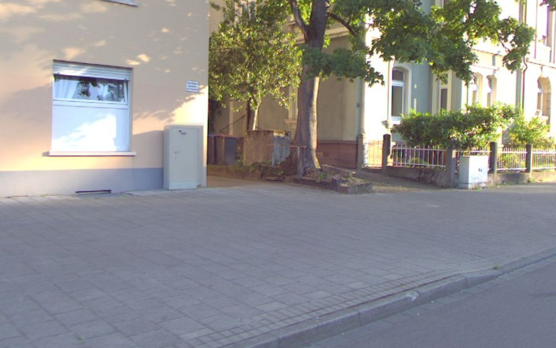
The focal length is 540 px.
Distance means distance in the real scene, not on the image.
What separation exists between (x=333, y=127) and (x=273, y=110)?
3.35 m

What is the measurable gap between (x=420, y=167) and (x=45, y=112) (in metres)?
11.4

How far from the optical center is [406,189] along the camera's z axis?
48.5 ft

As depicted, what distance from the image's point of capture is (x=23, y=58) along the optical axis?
9.91 m

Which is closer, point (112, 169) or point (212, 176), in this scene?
point (112, 169)

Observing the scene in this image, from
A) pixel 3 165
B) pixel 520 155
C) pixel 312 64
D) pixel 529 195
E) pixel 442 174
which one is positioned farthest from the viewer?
pixel 520 155

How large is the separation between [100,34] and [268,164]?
20.9 ft

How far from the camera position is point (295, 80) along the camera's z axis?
17.3 meters

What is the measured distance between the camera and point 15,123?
32.6ft

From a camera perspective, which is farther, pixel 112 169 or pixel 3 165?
pixel 112 169

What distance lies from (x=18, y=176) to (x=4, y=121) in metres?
1.06

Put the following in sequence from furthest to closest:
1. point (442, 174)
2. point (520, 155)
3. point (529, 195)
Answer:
point (520, 155) → point (442, 174) → point (529, 195)

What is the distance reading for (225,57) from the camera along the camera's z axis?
16858 mm

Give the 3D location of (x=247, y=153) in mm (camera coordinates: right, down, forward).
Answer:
(-979, -634, 16621)

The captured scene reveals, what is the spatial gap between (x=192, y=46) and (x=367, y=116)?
8.28 metres

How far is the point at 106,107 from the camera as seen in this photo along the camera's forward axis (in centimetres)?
1130

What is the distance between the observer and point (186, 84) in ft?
40.7

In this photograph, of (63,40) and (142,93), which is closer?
(63,40)

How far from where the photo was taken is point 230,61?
1761 cm

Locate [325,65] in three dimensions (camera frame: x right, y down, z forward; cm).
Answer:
(113, -256, 1318)

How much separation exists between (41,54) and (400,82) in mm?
14180

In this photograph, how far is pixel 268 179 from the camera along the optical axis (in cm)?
1535

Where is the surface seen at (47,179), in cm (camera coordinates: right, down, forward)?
(-462, 11, 1041)
